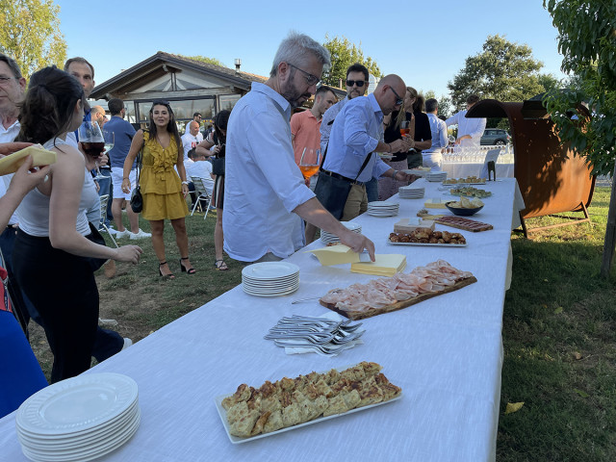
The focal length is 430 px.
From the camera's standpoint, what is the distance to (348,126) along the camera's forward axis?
362 centimetres

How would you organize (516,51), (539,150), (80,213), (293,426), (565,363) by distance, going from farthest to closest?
(516,51) > (539,150) > (565,363) > (80,213) > (293,426)

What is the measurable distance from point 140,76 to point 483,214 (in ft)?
50.4

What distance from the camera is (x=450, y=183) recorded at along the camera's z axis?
195 inches

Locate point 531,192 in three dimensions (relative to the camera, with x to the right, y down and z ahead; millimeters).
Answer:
(3258, -554, 6211)

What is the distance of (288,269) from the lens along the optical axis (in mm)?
1801

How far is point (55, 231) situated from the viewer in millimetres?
1674

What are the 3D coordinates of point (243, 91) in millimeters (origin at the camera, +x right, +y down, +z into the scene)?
(-2220, -4824, 14797)

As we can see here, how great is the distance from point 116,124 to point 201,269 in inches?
110

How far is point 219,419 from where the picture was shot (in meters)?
0.97

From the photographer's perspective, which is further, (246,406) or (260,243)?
(260,243)

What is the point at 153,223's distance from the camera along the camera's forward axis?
470 cm

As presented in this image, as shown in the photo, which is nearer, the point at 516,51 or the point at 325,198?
the point at 325,198

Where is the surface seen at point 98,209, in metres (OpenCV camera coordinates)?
(-2.12, -0.22, 4.32)

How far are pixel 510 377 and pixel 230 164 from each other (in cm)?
225

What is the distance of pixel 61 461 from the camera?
2.62 ft

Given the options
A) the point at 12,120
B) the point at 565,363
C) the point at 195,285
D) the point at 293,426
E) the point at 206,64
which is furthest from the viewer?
the point at 206,64

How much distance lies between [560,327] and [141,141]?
14.2 feet

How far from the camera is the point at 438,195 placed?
4.31 metres

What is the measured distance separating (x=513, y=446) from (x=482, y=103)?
5.12 m

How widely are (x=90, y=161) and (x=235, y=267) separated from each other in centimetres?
319

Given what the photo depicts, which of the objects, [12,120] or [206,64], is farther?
[206,64]

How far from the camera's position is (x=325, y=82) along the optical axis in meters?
35.0
